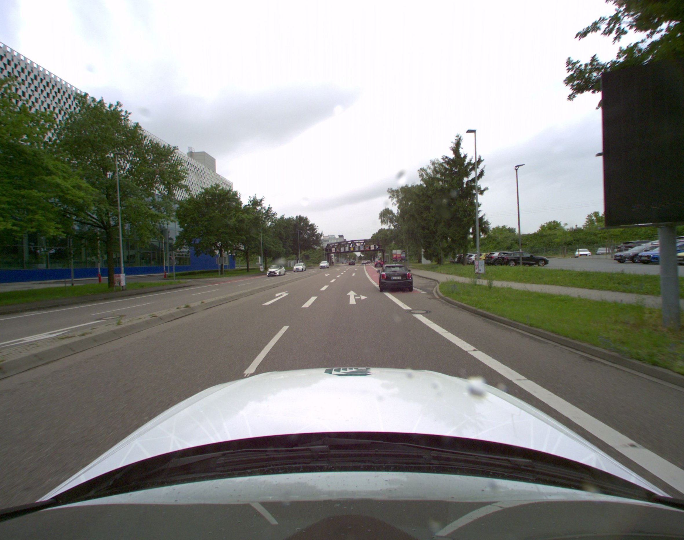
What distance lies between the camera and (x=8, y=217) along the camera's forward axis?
1443cm

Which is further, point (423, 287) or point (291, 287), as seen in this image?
point (291, 287)

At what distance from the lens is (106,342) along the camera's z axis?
5676mm

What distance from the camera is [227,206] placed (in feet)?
148

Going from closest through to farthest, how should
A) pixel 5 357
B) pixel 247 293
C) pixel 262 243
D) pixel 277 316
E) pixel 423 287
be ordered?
pixel 5 357, pixel 277 316, pixel 247 293, pixel 423 287, pixel 262 243

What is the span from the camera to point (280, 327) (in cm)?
656

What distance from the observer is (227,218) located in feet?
141

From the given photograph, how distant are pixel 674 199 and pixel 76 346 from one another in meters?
10.6

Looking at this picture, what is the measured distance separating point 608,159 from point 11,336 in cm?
1351

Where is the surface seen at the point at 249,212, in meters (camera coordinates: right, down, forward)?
(-14.31, -8.88, 43.74)

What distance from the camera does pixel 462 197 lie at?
2813 cm

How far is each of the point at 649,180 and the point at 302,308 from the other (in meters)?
8.43

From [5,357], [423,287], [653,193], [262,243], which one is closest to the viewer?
[5,357]

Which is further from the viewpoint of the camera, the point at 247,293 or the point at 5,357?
the point at 247,293

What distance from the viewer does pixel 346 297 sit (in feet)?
39.5

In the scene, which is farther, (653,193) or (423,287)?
(423,287)

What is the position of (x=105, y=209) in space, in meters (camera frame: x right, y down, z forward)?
(-17.04, -4.32, 20.32)

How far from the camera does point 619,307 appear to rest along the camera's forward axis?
23.6ft

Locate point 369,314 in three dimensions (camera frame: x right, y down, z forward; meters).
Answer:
(0.82, 1.26, 8.22)

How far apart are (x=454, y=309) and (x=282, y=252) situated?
60845 mm

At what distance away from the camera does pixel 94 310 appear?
11.6 meters

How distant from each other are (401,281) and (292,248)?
67.0 m

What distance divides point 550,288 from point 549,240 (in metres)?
61.1
